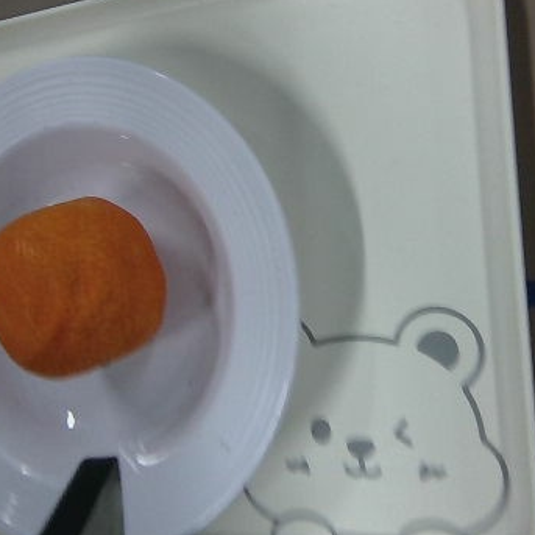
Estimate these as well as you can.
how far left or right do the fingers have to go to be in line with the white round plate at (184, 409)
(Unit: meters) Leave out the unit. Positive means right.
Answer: -0.057
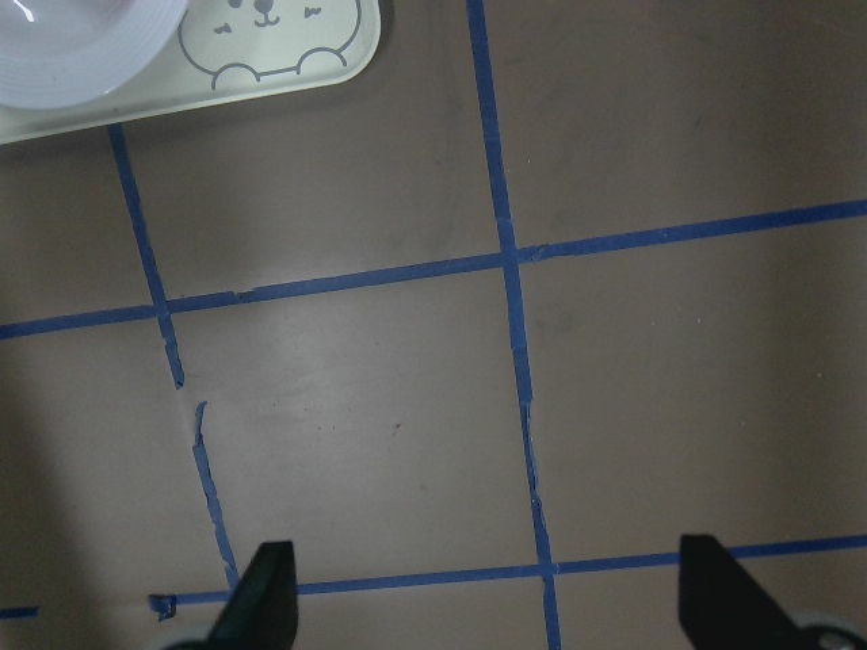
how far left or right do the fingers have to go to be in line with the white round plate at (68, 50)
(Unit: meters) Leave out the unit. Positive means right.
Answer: -0.243
